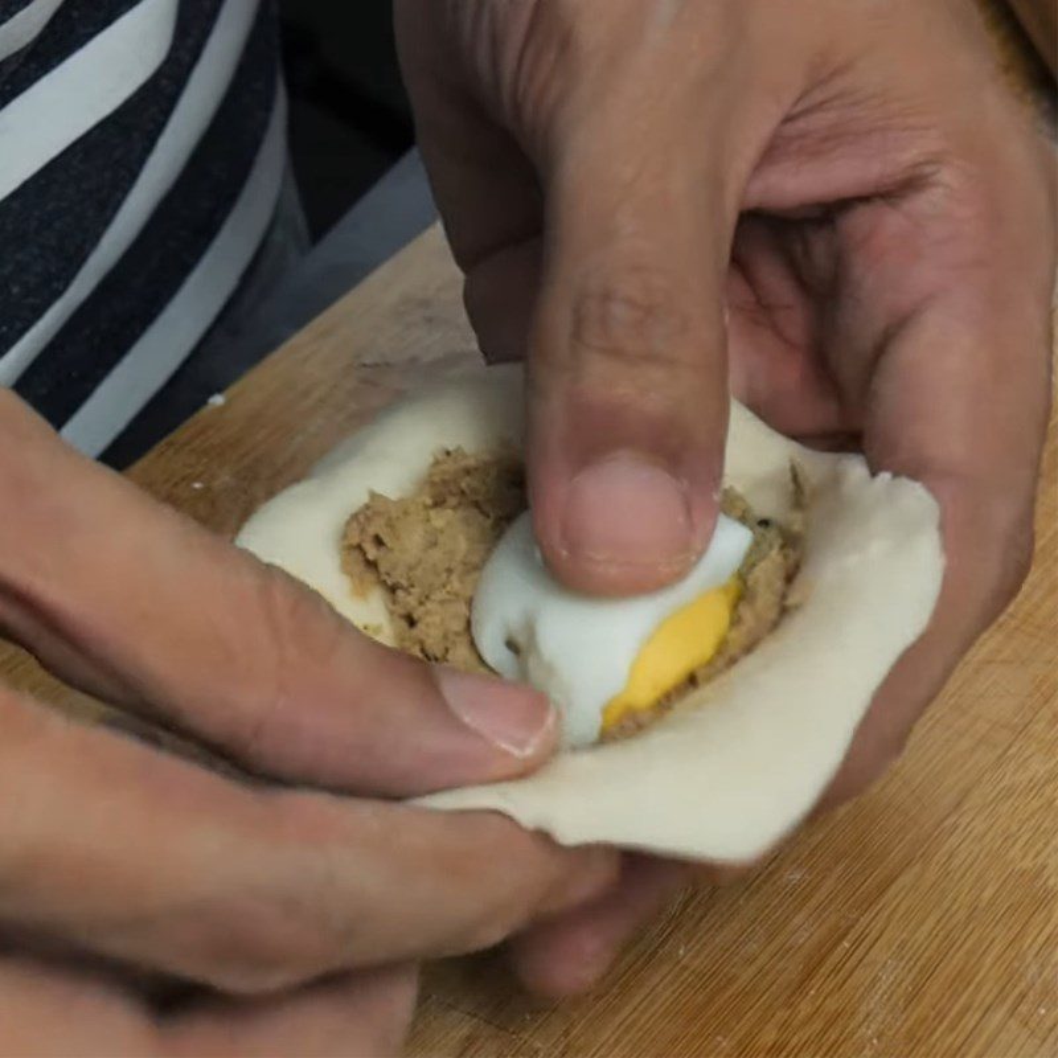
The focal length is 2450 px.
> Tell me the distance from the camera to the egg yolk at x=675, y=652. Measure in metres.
0.284
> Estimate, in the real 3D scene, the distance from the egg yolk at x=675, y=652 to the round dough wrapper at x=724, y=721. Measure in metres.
0.014
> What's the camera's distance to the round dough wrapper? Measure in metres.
0.273
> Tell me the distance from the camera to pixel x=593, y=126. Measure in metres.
0.300
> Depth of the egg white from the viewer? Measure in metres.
0.283
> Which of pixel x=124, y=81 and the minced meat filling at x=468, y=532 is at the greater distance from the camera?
pixel x=124, y=81
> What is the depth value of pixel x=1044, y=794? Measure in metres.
0.324
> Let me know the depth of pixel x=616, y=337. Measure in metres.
0.283
